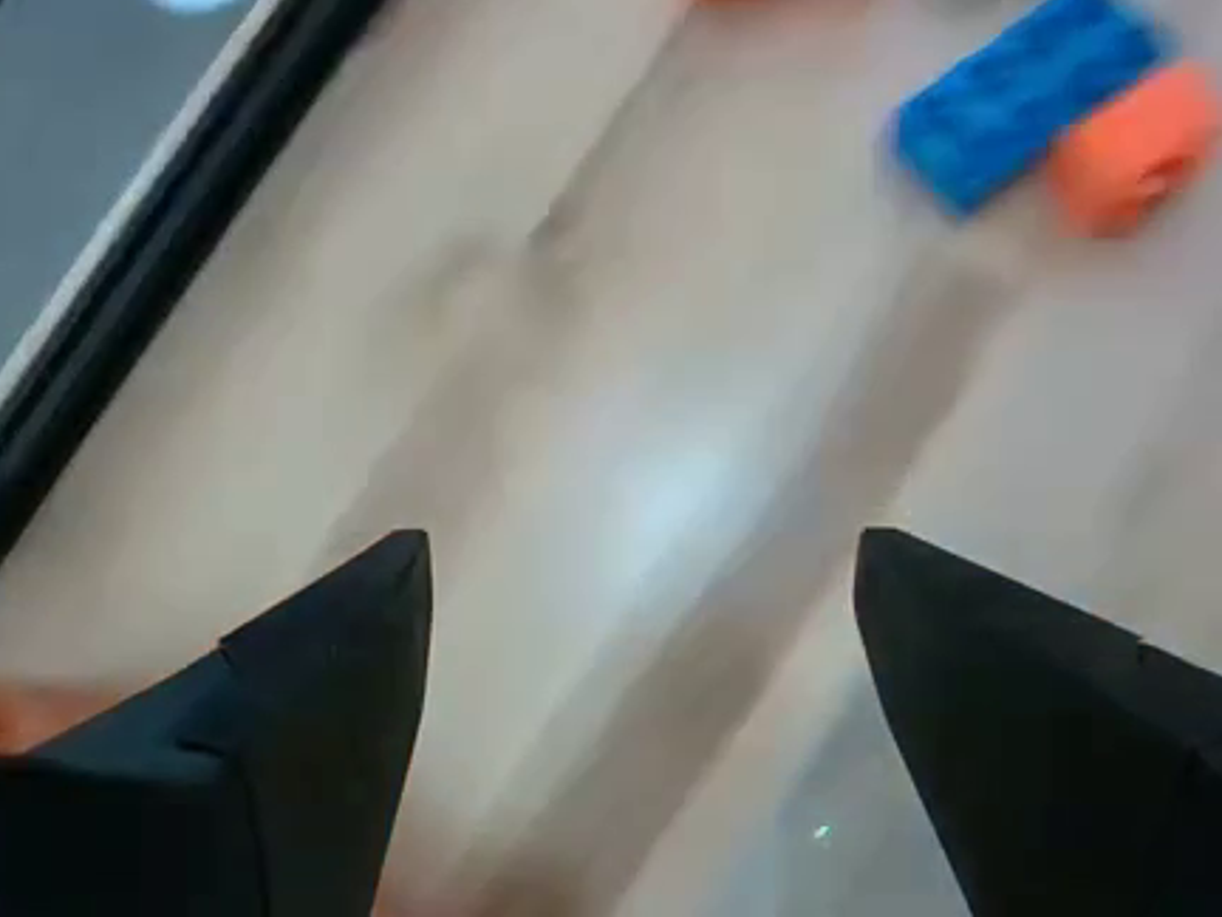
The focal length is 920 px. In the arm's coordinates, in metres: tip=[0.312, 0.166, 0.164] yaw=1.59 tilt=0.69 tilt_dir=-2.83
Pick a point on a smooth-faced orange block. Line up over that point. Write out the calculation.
Smooth-faced orange block: at (1135, 148)
Spot straight below the gripper: (728, 650)
Gap right in the picture ≈ 0.107 m
Gap up in the picture ≈ 0.113 m
Picture right, in the arm's axes = (cos(yaw), sin(yaw)) = (cos(1.59), sin(1.59)) = (-0.019, 1.000)
Picture up, in the arm's axes = (-sin(yaw), cos(yaw)) = (-1.000, -0.019)
Move = gap right * picture right + gap up * picture up = 0.107 * (-0.019, 1.000) + 0.113 * (-1.000, -0.019) = (-0.115, 0.105) m
Target = tip + move = (0.312, 0.166) + (-0.115, 0.105) = (0.197, 0.271) m
Distance to move = sqrt((-0.115)^2 + 0.105^2) = 0.156 m
Lined up before the move (within 0.02 m)? 0.156 >= 0.02, so no
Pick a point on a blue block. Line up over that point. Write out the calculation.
Blue block: at (980, 125)
Spot straight below the gripper: (728, 650)
Gap right in the picture ≈ 0.076 m
Gap up in the picture ≈ 0.131 m
Picture right, in the arm's axes = (cos(yaw), sin(yaw)) = (cos(1.59), sin(1.59)) = (-0.019, 1.000)
Picture up, in the arm's axes = (-sin(yaw), cos(yaw)) = (-1.000, -0.019)
Move = gap right * picture right + gap up * picture up = 0.076 * (-0.019, 1.000) + 0.131 * (-1.000, -0.019) = (-0.132, 0.074) m
Target = tip + move = (0.312, 0.166) + (-0.132, 0.074) = (0.180, 0.240) m
Distance to move = sqrt((-0.132)^2 + 0.074^2) = 0.151 m
Lined up before the move (within 0.02 m)? 0.151 >= 0.02, so no
